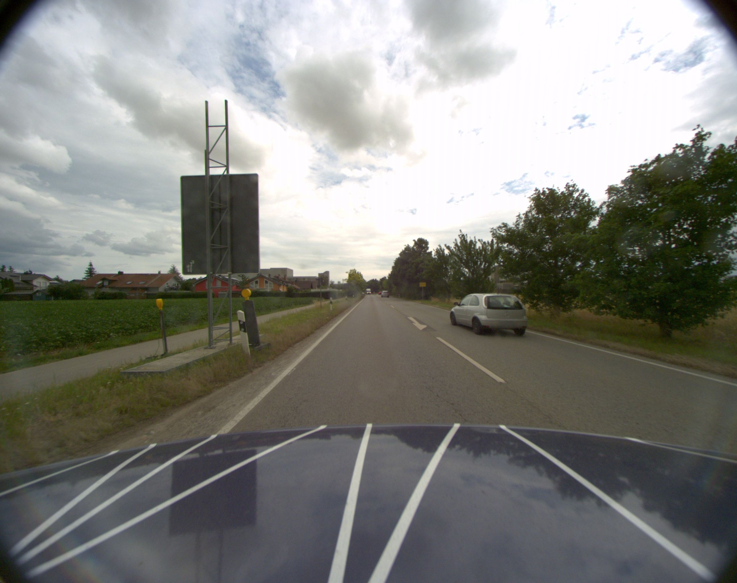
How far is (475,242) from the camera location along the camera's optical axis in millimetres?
22407

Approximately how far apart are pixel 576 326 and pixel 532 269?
3075mm

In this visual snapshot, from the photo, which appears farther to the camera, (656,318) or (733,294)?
(656,318)

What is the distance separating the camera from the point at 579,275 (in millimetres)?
10971

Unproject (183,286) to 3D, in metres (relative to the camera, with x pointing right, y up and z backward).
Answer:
(-49.29, 2.04, -68.42)

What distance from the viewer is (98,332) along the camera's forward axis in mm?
9297

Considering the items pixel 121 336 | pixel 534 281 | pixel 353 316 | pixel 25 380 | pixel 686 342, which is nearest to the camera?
pixel 25 380

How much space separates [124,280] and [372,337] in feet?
269

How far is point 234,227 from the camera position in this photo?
6391 millimetres

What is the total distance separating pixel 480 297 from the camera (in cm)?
2285

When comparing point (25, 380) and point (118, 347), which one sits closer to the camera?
point (25, 380)

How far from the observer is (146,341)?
9860 mm

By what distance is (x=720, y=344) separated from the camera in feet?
27.0

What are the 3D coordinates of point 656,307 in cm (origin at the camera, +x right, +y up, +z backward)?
(840, -38, -760)

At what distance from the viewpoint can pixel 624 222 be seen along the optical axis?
8035 mm

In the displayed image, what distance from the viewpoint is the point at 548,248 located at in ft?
39.5

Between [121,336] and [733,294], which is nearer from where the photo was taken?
[733,294]

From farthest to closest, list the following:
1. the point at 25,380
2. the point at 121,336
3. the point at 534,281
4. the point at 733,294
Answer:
the point at 534,281 > the point at 121,336 > the point at 733,294 > the point at 25,380

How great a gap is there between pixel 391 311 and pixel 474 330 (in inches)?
447

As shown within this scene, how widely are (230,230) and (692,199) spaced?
12.4 meters

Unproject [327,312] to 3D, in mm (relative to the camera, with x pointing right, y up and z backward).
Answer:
(-2846, -1217, -17157)

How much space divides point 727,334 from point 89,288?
312 ft

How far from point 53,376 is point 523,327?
11.5 metres
